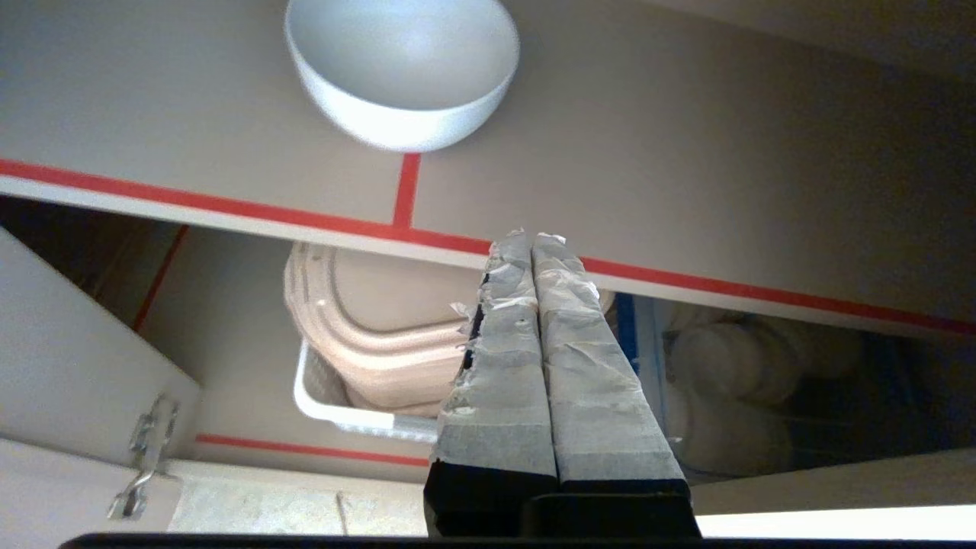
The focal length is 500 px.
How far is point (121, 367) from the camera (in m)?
0.414
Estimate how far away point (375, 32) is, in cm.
28.5
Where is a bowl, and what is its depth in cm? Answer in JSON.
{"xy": [408, 62], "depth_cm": 29.5}
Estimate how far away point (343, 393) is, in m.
0.456
